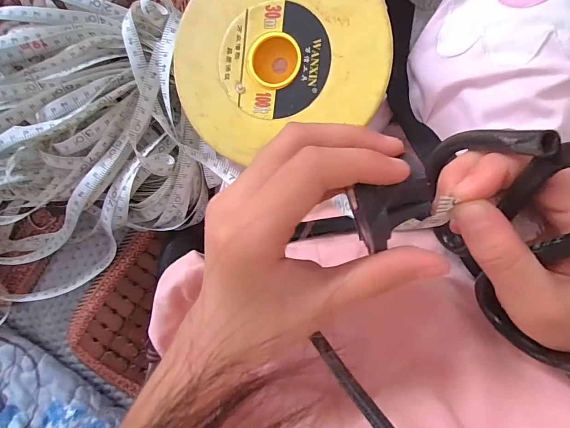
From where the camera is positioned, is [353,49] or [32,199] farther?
[32,199]

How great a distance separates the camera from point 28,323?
0.40m

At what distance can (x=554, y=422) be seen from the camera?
0.16 meters

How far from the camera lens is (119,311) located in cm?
39.5

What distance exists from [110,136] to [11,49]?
0.10 meters

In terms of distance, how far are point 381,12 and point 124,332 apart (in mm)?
386

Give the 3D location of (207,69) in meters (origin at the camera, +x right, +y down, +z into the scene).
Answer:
(-0.057, -0.105, 0.249)

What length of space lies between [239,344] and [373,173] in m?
0.07

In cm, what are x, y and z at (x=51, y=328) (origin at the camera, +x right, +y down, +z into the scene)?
(-27.0, 13.0, 40.5)

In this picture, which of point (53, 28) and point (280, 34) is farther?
point (53, 28)

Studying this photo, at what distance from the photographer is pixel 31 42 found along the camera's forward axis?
27.1 cm

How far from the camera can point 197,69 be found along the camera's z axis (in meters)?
0.25

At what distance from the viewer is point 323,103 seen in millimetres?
239

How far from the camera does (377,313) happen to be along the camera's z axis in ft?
0.67

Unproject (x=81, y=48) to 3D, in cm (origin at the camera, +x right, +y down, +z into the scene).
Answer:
(-17.2, -14.0, 28.1)

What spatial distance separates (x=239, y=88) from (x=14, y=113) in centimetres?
18.9

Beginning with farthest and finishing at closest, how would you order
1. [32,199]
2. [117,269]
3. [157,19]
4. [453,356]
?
[117,269] → [32,199] → [157,19] → [453,356]

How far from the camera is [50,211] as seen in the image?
360mm

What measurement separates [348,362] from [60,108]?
11.38 inches

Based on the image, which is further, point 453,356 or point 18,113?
point 18,113

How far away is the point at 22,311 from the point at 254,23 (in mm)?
398

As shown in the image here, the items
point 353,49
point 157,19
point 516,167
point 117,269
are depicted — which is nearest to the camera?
point 516,167

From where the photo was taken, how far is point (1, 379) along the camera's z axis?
0.38 m
